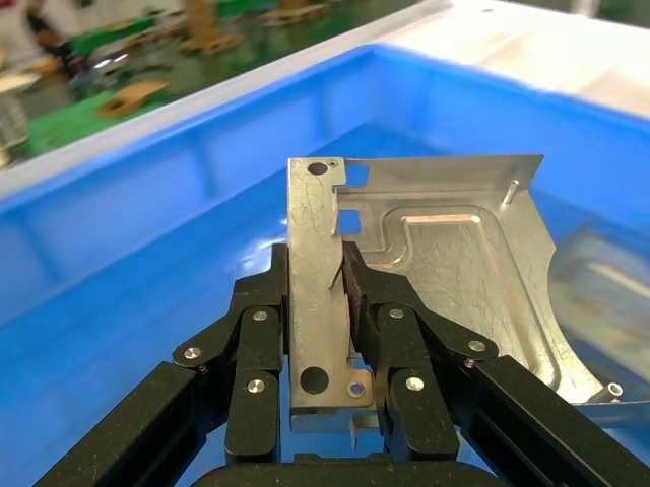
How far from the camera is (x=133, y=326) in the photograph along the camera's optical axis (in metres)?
0.283

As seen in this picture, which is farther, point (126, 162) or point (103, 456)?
point (126, 162)

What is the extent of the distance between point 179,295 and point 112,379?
0.070 metres

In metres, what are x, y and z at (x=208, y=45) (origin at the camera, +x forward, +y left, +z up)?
(3.418, 0.919, 1.566)

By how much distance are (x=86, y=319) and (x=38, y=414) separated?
6.8cm

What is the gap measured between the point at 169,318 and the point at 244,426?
221 mm

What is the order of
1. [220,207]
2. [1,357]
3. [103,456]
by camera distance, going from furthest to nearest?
[220,207] > [1,357] > [103,456]

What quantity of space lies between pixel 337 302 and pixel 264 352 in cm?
4.9

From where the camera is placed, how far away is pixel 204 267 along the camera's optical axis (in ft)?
1.051

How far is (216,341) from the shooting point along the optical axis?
4.35 inches

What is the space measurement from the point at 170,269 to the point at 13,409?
0.426 ft

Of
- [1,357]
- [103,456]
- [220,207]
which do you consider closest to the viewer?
[103,456]

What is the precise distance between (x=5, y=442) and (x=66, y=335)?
72 mm

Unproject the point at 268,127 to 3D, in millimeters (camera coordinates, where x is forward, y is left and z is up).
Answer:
(376, 49, 99)

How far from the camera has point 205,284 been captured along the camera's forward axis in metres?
0.308

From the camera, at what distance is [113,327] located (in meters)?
0.282

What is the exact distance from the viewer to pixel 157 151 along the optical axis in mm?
312

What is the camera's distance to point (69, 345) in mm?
272

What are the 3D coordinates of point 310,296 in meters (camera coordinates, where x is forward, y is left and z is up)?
(0.152, 0.005, -0.018)

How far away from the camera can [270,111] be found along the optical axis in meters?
0.369

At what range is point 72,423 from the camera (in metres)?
0.234
